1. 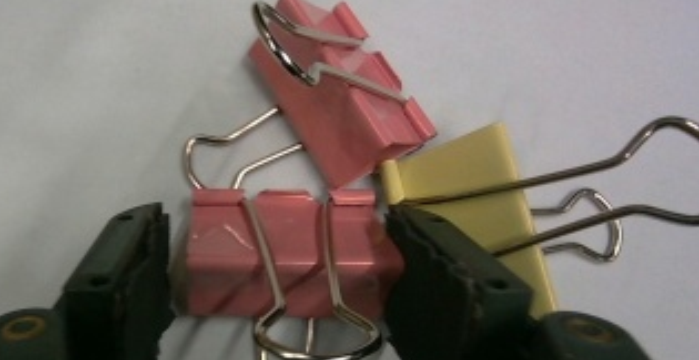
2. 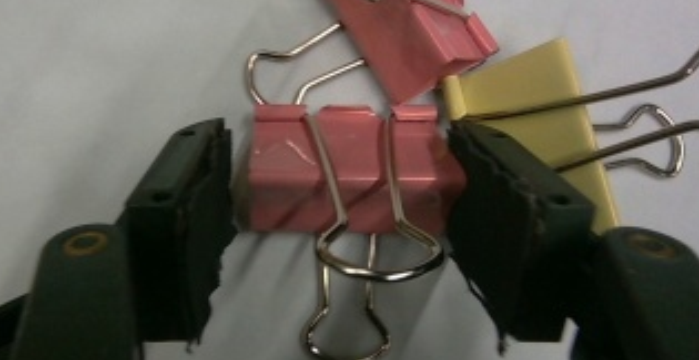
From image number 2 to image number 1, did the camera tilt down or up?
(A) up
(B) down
(A) up
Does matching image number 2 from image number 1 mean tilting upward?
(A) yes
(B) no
(B) no
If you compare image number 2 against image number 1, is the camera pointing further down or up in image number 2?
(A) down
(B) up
(A) down
